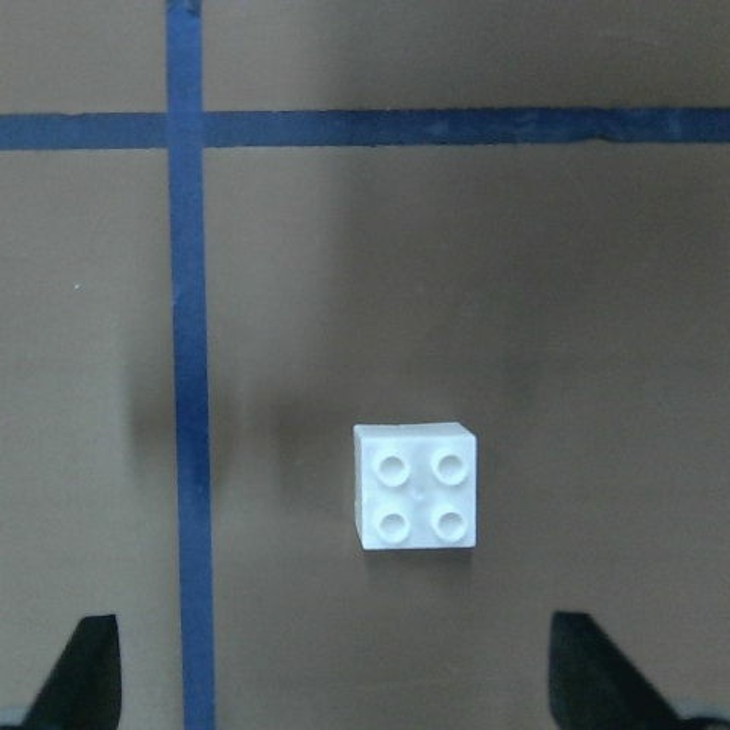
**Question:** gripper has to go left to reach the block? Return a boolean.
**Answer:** false

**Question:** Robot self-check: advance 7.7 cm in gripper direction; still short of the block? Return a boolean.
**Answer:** false

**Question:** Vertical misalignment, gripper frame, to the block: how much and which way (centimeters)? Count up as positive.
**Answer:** 2.6

